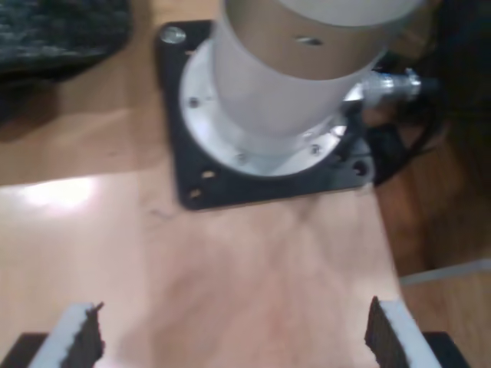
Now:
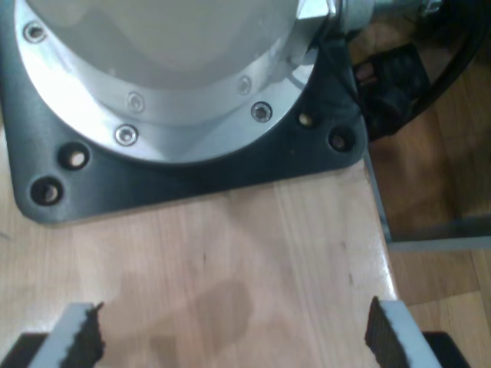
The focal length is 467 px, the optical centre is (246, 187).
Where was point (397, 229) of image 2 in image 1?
hidden
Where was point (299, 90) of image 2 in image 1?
[337, 139]
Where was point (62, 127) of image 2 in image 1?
[206, 155]
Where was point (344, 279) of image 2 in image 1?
[361, 252]
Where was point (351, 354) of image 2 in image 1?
[366, 297]
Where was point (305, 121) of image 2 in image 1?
[338, 157]
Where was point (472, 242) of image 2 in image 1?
[444, 273]
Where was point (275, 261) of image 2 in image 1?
[320, 240]
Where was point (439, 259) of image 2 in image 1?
[419, 309]
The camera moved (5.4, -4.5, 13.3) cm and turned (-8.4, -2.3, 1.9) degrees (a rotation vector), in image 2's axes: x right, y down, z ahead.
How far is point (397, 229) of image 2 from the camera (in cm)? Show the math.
Same point in image 1: hidden, so can't triangulate
Depth by eye ≈ 103.8 cm
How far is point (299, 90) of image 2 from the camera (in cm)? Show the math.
Same point in image 1: (337, 139)
Lens distortion: small
Corrected for the turn = (337, 139) rotated by (8.4, 2.3, -1.9) degrees = (357, 64)
Disparity in x = 357 − 299 = 58 px
Pixels from centre = 357 − 246 = 111 px
Depth = (focal length × move right − pixels from centre × move ahead) ÷ disparity = (467 × 5.4 − 111 × 13.3) ÷ 58 = (2521.8 − 1476.3) ÷ 58 = 1045.5 ÷ 58 = 18.0 cm
